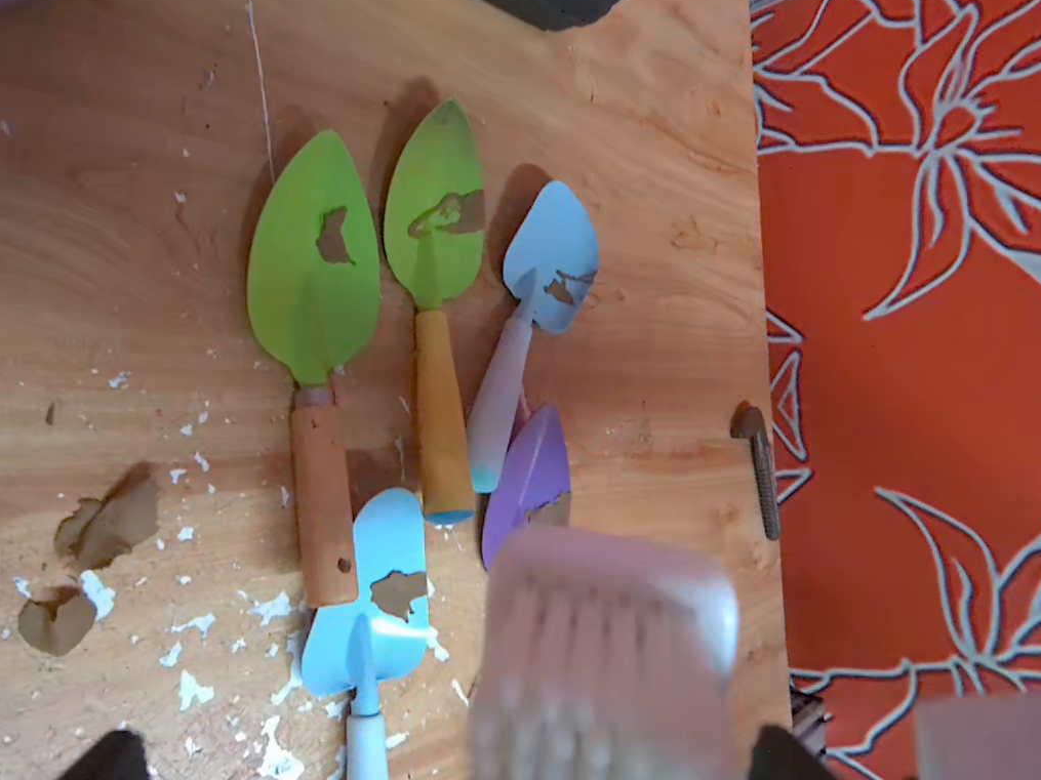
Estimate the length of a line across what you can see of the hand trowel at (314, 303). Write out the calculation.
True size: about 19.3 cm
Edge pixels: (314, 138), (314, 606)
Size in the image = 606 - 138 = 468 px
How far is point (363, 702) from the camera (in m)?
0.316
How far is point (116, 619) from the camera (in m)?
0.258
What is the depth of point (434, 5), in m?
0.396
